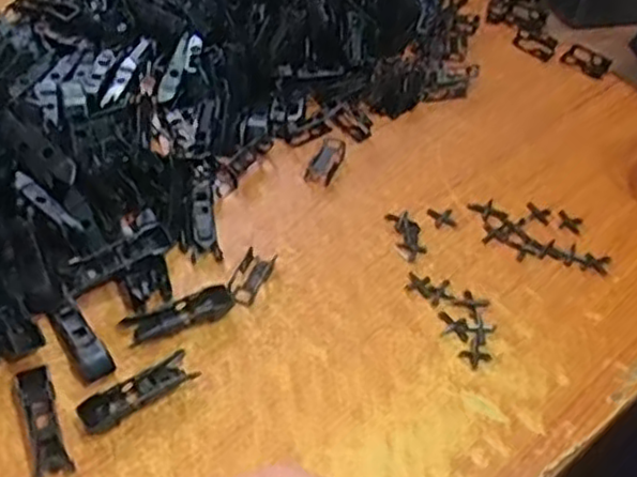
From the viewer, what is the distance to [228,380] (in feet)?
1.439

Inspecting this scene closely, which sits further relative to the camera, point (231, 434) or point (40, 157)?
point (40, 157)

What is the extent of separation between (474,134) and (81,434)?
1.223ft

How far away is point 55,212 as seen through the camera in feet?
1.567

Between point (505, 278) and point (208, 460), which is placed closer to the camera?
point (208, 460)

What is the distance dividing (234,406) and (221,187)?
0.176 metres

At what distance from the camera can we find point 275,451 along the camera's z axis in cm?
41.1

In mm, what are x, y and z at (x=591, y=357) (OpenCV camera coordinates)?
(168, 74, 468)

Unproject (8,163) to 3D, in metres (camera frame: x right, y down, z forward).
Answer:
(-0.205, -0.050, 0.491)

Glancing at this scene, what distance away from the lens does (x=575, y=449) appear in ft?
1.390

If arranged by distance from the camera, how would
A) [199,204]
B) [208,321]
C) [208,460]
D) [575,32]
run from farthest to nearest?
[575,32] → [199,204] → [208,321] → [208,460]

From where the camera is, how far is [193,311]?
461mm

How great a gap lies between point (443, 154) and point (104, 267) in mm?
275

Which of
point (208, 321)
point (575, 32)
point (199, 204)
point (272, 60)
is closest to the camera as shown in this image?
point (208, 321)

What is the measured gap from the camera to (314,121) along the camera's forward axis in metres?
0.581

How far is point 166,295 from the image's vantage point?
47.2cm

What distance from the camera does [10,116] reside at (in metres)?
0.513

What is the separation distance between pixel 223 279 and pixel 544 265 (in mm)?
216

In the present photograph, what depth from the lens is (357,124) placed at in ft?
1.940

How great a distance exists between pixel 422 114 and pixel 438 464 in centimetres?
30.4

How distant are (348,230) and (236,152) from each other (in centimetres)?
10.5

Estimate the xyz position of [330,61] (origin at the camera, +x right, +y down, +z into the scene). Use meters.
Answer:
(0.009, -0.142, 0.602)

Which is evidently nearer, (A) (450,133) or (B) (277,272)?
(B) (277,272)
